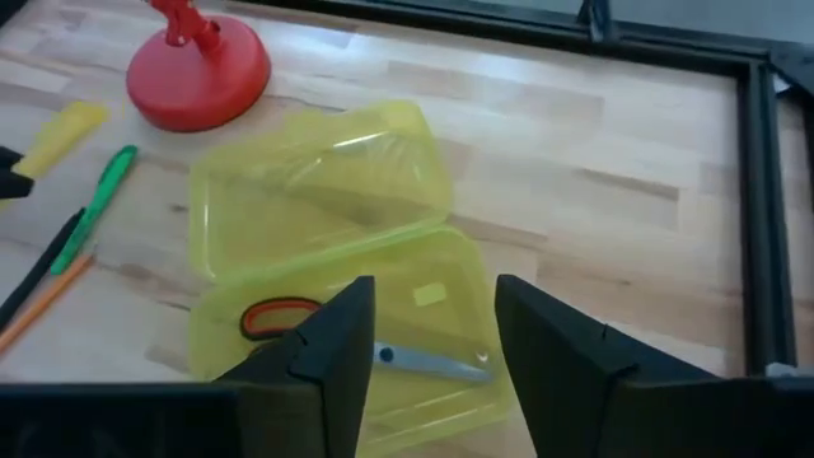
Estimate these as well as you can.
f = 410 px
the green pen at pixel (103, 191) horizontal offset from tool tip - 30cm left.
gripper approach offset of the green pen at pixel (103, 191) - 29cm.
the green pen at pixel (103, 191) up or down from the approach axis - Down.
